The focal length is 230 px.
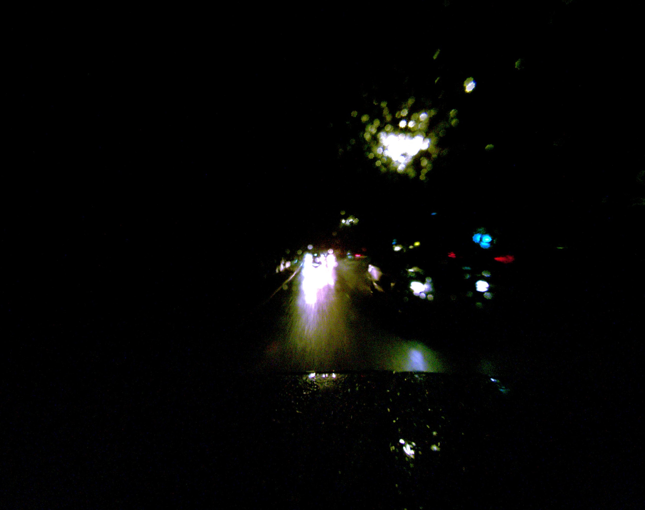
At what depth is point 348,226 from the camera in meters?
53.9

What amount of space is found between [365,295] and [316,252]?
2395 cm

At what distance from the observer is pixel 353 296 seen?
871cm

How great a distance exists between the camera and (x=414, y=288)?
572 cm

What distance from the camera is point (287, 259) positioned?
22.7m

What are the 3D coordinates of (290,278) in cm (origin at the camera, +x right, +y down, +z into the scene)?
(-224, 135, 1501)

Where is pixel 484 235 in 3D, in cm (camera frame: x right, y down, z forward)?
(1634, -222, 2297)

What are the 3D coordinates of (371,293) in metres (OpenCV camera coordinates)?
(1.90, 1.44, 9.05)

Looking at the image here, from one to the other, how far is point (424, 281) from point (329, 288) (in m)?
5.64

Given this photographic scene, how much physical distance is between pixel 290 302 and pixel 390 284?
3.55 m

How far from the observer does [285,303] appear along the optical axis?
7.85 metres

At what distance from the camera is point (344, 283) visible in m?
12.4

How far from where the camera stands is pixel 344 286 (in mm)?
11129

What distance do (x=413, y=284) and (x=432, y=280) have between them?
1.61 ft

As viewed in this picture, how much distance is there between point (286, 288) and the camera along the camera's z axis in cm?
1116

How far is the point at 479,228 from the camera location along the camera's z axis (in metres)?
23.2

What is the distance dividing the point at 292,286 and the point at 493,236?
2176 centimetres
